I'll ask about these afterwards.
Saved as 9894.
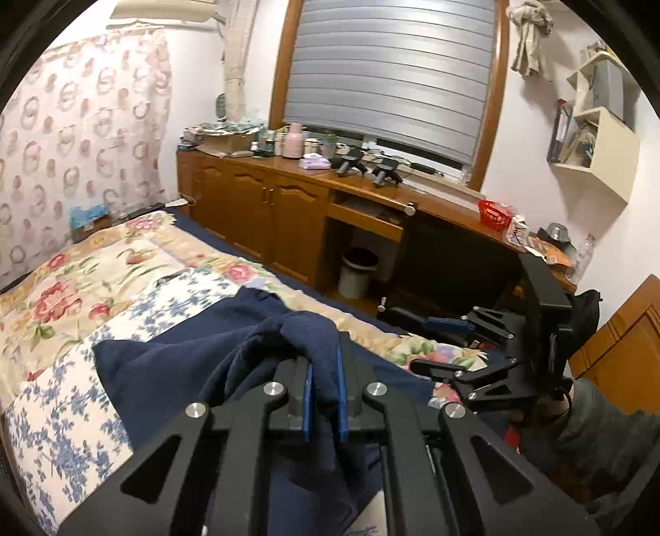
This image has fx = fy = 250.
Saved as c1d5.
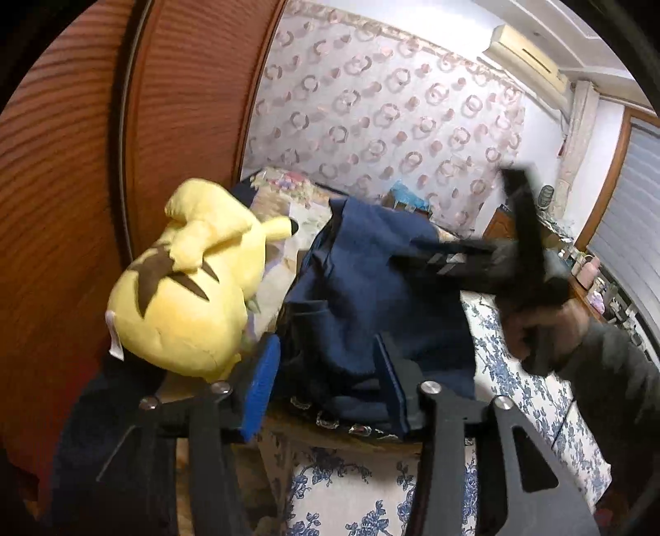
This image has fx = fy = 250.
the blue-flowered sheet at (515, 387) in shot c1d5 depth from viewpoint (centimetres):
27.8
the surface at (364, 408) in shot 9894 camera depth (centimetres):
7.5
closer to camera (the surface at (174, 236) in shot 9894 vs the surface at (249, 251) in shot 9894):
surface at (174, 236) in shot 9894
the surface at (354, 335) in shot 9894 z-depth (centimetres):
71.8
